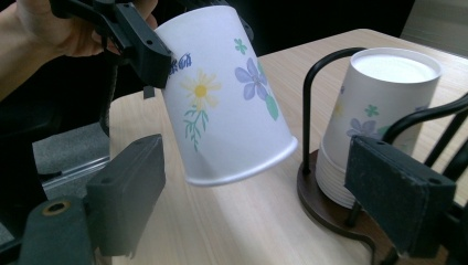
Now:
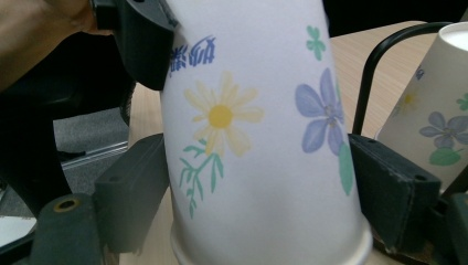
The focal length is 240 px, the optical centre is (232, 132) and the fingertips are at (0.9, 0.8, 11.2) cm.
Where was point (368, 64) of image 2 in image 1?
[305, 81]
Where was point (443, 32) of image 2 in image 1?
[353, 59]
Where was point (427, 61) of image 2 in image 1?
[346, 80]
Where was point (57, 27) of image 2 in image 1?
[42, 53]
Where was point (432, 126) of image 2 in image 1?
[353, 129]
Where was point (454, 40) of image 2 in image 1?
[359, 66]
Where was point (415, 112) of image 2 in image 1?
[342, 118]
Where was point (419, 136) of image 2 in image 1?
[347, 137]
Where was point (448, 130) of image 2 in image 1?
[364, 132]
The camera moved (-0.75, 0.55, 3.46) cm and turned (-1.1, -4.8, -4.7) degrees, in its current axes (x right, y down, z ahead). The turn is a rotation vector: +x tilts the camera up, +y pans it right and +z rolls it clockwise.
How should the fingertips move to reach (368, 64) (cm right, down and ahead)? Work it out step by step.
In image 1: (305, 81)
Lens distortion: small
Corrected for the turn = (305, 81) rotated by (1.1, 4.8, 4.7) degrees = (332, 82)
Shift in x = 332 - 368 = -36 px
Pixels from centre = 332 - 232 = 100 px
Depth = (focal length · move right - pixels from centre · move ahead) / shift = (240 · (-0.75) - 100 · 3.46) / (-36) = (-180 - 346) / (-36) = -526 / (-36) = 14.6 cm
Right of the camera = (x - centre x) · depth / focal length = (368 - 232) · 14.6 / 240 = 8.3 cm
Down from the camera = (y - centre y) · depth / focal length = (64 - 132) · 14.6 / 240 = -4.1 cm
From the fingertips = (right, down, depth) - fingertips = (8.3, -4.1, 14.6) - (0.9, 0.8, 11.2) = (7.4, -4.9, 3.4) cm
Between the fingers? no
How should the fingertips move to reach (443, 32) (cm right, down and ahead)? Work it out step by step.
In image 1: (353, 59)
Lens distortion: small
Corrected for the turn = (353, 59) rotated by (1.1, 4.8, 4.7) degrees = (386, 62)
Shift in x = 386 - 443 = -57 px
Pixels from centre = 386 - 232 = 154 px
Depth = (focal length · move right - pixels from centre · move ahead) / shift = (240 · (-0.75) - 154 · 3.46) / (-57) = (-180 - 532.84) / (-57) = -712.84 / (-57) = 12.5 cm
Right of the camera = (x - centre x) · depth / focal length = (443 - 232) · 12.5 / 240 = 11.0 cm
Down from the camera = (y - centre y) · depth / focal length = (32 - 132) · 12.5 / 240 = -5.2 cm
From the fingertips = (right, down, depth) - fingertips = (11.0, -5.2, 12.5) - (0.9, 0.8, 11.2) = (10.1, -6.0, 1.3) cm
Between the fingers? no
